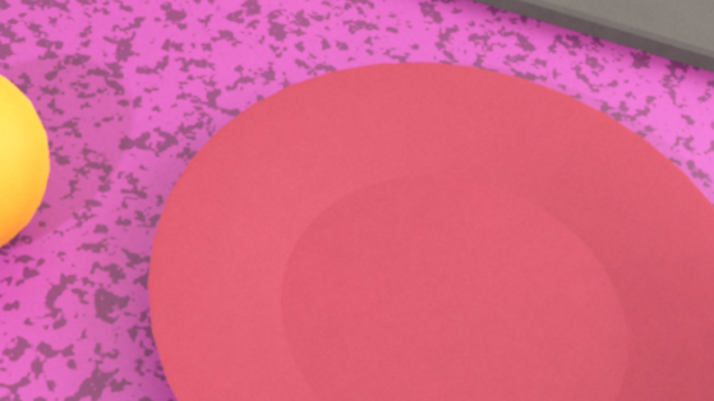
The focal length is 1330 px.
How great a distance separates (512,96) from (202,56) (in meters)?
0.131

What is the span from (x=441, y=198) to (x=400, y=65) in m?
0.061

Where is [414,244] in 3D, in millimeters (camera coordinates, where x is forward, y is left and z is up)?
(509, -22, -17)

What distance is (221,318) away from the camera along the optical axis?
0.465m

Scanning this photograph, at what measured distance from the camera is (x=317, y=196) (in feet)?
1.685

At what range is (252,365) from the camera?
458mm

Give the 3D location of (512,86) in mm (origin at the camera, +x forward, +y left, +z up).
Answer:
(549, -64, 47)

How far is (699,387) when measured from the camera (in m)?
0.477

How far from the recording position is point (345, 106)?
0.533 meters

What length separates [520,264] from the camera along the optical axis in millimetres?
510

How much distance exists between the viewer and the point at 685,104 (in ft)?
1.916

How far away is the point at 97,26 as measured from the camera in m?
0.562

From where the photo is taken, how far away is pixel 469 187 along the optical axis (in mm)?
531

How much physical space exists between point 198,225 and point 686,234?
18.8 cm

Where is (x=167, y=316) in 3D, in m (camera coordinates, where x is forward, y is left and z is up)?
(0.455, 0.065, -0.040)
